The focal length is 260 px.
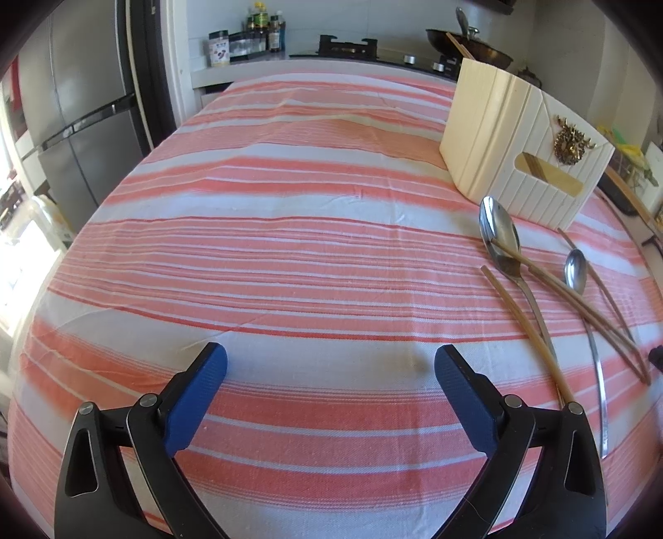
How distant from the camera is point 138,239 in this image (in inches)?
6.06

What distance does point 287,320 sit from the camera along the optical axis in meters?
0.13

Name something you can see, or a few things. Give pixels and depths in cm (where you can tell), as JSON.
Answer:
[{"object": "smaller steel spoon", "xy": [575, 271]}, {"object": "large steel spoon", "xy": [499, 233], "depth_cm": 15.8}, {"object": "cream ribbed utensil box", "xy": [518, 149], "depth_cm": 14.7}, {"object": "fridge", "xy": [77, 125]}]

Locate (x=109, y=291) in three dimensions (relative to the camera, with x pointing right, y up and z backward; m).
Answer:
(-0.149, -0.011, -0.125)

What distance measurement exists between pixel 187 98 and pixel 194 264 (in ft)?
2.10

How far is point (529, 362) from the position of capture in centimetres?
11.3

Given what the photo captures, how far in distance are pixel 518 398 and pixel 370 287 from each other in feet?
0.32

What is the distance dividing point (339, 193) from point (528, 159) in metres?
0.17

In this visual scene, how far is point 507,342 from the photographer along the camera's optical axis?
0.12 m

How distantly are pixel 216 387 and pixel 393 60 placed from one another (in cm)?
83.4

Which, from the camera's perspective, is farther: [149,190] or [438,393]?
[149,190]

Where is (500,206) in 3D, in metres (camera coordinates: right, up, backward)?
(0.136, 0.054, -0.165)

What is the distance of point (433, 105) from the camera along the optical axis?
40.6cm

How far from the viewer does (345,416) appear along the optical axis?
0.10 m

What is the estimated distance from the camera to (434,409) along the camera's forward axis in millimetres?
100

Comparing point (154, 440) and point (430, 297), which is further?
point (430, 297)

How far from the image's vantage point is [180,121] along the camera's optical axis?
50.6cm
